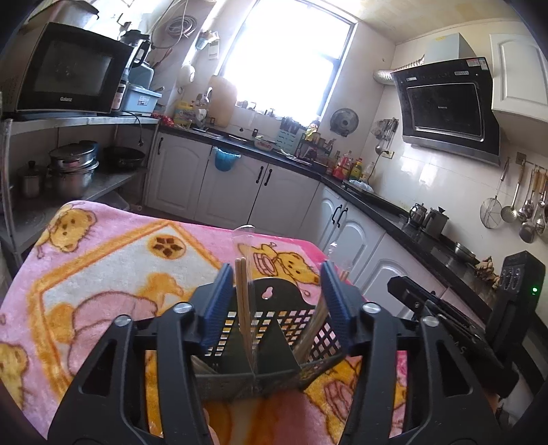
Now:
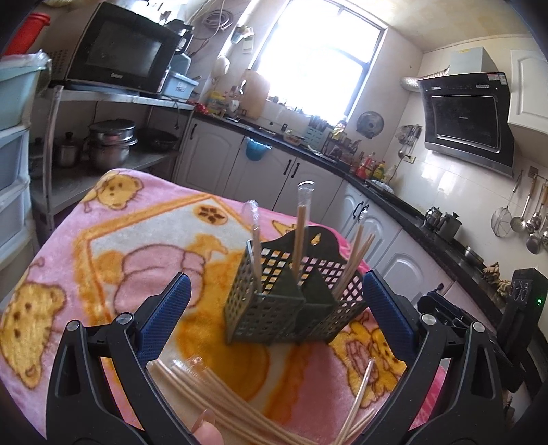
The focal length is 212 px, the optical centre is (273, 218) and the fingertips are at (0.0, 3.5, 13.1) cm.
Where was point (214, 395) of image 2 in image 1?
out of view
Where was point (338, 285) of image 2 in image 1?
[304, 337]
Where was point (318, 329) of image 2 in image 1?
[286, 383]
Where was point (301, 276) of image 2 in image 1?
[255, 336]
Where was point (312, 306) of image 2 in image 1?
[267, 376]
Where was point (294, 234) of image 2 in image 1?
[236, 295]
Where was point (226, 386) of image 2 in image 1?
out of view
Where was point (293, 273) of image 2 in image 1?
[243, 336]
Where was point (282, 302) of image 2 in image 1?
[226, 378]
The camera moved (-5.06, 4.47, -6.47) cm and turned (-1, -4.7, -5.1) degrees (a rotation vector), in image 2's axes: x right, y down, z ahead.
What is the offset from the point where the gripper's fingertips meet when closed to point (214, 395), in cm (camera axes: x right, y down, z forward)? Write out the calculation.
Match in image 1: out of view, so can't triangulate
Estimated depth ≈ 16.1 cm
Right of the camera ≈ -6.3 cm
Down from the camera ≈ 19.1 cm
Offset = (right, down, depth) - fingertips = (-6.3, 19.1, 16.1) - (0.0, 3.5, 13.1) = (-6.3, 15.6, 3.0) cm
Between the fingers? no
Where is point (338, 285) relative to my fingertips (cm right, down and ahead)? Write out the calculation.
Match in image 1: (304, 337)
Lens distortion: too large to triangulate
Estimated depth ≈ 29.4 cm
Right of the camera ≈ 9.7 cm
Down from the camera ≈ 10.1 cm
Offset = (right, down, depth) - fingertips = (9.7, 10.1, 29.4) - (0.0, 3.5, 13.1) = (9.7, 6.6, 16.3) cm
Between the fingers? no
